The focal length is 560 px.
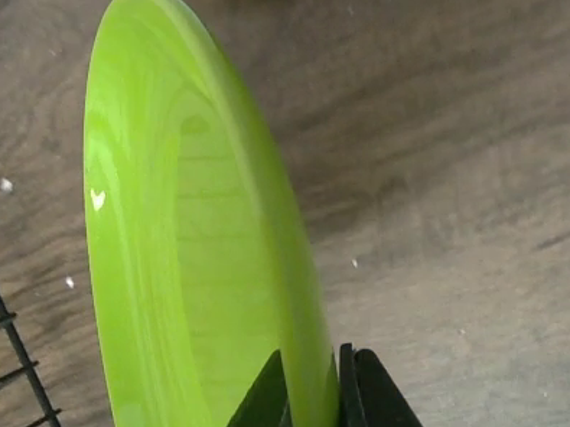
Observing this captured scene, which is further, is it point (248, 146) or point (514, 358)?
point (514, 358)

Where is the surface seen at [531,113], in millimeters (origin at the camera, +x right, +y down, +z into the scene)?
(84, -34, 185)

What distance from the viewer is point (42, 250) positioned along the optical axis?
0.308m

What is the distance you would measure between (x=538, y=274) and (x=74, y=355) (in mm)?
238

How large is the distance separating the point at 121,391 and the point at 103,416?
0.121 metres

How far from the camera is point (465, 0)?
7.41 inches

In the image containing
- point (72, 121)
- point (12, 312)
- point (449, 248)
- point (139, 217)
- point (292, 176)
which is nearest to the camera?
point (139, 217)

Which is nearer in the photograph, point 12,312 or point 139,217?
point 139,217

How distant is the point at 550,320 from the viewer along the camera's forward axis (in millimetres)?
193

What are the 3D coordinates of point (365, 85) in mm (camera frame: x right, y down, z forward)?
(31, -49, 210)

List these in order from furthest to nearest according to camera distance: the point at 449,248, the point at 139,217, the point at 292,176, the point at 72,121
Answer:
the point at 72,121 → the point at 292,176 → the point at 449,248 → the point at 139,217

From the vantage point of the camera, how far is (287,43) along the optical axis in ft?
0.729

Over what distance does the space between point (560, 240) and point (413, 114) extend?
0.067 metres

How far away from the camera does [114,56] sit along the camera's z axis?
15.8 cm

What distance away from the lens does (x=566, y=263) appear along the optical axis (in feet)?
0.615

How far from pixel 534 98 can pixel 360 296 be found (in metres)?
0.099

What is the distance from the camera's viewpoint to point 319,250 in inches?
9.07

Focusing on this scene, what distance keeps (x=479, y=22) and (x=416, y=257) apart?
0.088 metres

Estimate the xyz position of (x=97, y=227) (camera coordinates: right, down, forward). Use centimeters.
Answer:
(-6.6, 0.5, 20.1)

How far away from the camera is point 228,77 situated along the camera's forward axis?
8.5 centimetres

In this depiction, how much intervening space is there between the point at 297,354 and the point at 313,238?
15.9 centimetres

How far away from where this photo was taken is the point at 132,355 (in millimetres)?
196

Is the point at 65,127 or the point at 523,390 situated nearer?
the point at 523,390
